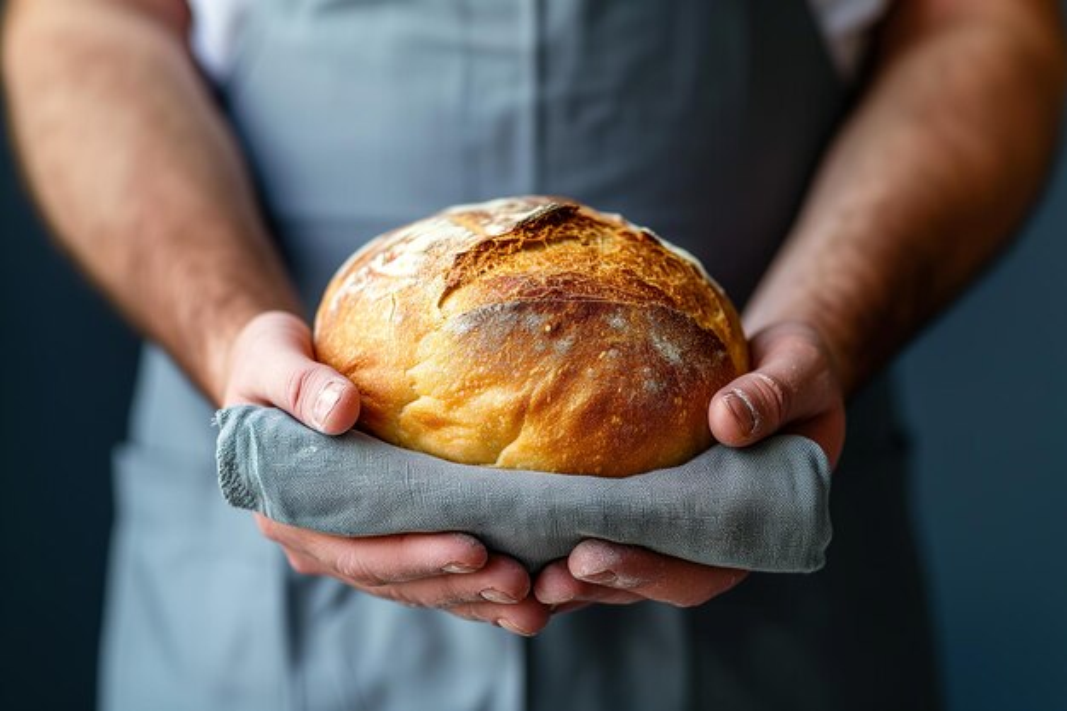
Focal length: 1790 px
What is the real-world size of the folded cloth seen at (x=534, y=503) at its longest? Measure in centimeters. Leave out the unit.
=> 26.0
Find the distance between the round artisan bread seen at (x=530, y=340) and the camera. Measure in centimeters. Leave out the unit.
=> 77.7
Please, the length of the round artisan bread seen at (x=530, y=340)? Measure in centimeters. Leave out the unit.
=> 18.9
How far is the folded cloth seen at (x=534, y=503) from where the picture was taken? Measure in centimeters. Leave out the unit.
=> 75.4
